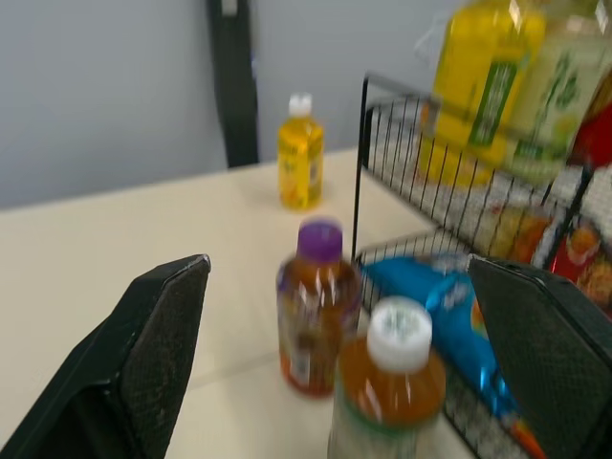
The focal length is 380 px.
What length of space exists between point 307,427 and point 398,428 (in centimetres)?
12.7

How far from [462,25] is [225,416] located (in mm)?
328

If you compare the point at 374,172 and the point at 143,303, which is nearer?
the point at 143,303

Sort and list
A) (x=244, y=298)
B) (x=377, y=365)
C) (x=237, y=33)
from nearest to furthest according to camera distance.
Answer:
(x=377, y=365) → (x=244, y=298) → (x=237, y=33)

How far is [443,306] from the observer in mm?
288

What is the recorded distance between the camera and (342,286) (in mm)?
253

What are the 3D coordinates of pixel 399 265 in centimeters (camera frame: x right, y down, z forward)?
(8.3, 3.2, 33.7)

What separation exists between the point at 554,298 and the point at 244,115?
2.444ft

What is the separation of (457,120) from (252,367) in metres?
0.261

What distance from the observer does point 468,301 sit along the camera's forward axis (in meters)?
0.277

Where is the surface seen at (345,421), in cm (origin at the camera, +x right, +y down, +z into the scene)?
(2.1, 10.4, 20.2)

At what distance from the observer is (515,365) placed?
8.1cm

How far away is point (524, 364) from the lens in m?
0.077

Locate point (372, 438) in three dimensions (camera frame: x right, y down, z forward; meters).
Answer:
(0.034, 0.108, 0.192)

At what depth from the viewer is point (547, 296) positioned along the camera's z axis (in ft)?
0.233

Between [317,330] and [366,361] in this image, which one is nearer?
[366,361]

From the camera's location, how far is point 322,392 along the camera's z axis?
0.992 feet

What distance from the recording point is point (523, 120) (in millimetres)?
273

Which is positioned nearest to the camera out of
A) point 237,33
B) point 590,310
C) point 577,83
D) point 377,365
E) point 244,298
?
point 590,310

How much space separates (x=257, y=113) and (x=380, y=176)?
533 millimetres

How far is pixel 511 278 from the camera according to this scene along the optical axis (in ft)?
0.271

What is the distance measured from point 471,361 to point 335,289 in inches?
4.13

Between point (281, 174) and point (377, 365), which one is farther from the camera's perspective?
point (281, 174)
